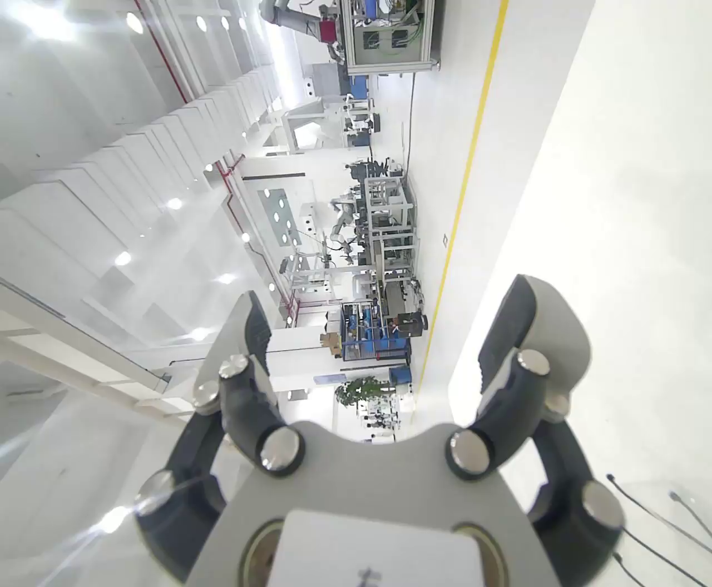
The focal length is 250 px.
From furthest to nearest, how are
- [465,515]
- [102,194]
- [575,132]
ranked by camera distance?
[102,194]
[575,132]
[465,515]

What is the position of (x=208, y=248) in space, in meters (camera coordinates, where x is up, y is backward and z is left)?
(0.462, -4.403, 3.001)

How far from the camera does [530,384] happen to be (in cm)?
6.8

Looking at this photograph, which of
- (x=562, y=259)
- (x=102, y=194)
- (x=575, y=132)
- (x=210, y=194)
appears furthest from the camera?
(x=210, y=194)

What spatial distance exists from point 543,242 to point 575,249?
0.170 feet

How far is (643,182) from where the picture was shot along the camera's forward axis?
0.199 meters

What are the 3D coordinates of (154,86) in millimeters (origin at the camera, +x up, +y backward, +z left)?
(3093, -4082, 3672)

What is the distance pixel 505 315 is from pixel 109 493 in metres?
5.403

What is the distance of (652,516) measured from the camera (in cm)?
22.5

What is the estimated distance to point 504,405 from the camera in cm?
6.6

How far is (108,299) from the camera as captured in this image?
9.745ft

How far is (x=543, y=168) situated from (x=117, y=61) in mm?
5821

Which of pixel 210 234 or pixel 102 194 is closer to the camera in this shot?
pixel 102 194

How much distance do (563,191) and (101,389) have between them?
491.2 centimetres

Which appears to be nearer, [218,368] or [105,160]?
[218,368]

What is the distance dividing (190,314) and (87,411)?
1.546 m

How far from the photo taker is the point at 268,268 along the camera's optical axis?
19.707 feet

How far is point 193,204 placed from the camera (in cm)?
410.4

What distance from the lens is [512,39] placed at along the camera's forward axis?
4.041ft

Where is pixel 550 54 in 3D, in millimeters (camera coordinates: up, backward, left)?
(889, -1003, -702)

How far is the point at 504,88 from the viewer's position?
1.337 m

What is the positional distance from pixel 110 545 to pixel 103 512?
0.450 m

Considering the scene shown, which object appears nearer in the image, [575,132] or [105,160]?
[575,132]
